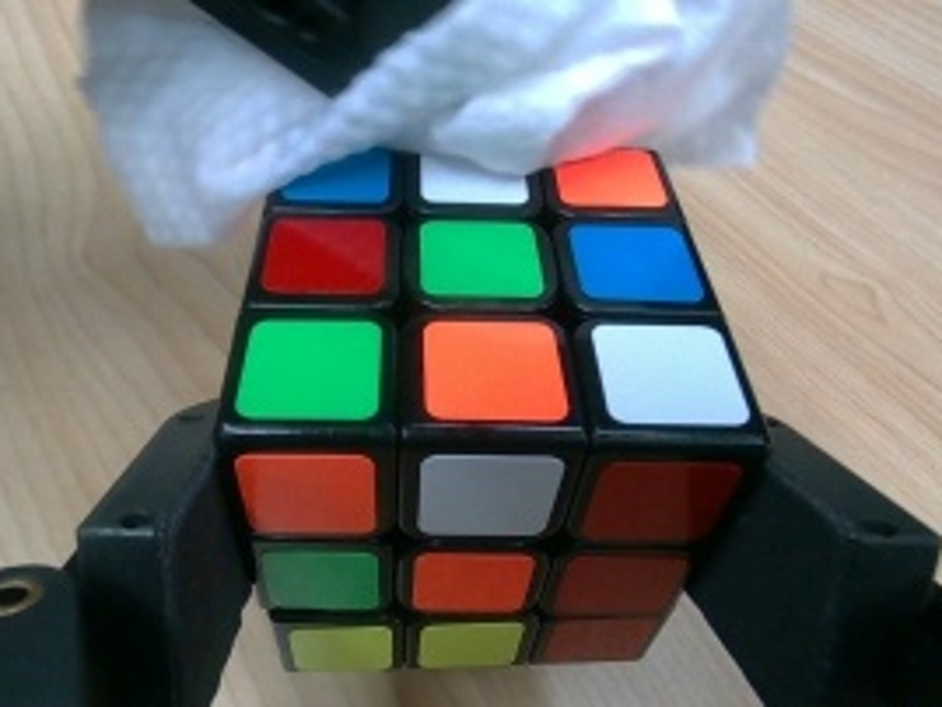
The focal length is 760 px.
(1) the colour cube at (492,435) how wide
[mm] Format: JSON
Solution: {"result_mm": 49}
